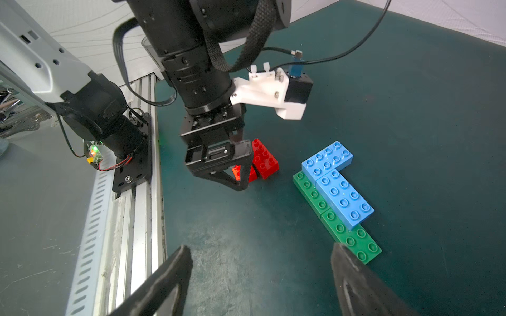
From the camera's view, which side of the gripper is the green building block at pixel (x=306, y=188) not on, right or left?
left

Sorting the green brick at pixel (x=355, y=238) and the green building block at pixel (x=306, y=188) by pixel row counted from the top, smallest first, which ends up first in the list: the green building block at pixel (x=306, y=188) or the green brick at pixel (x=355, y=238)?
the green building block

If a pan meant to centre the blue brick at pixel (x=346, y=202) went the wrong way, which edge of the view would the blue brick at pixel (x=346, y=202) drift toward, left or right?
right

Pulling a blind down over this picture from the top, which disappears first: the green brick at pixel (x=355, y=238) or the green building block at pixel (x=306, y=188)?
the green building block

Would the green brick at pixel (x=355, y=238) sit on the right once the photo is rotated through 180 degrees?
no

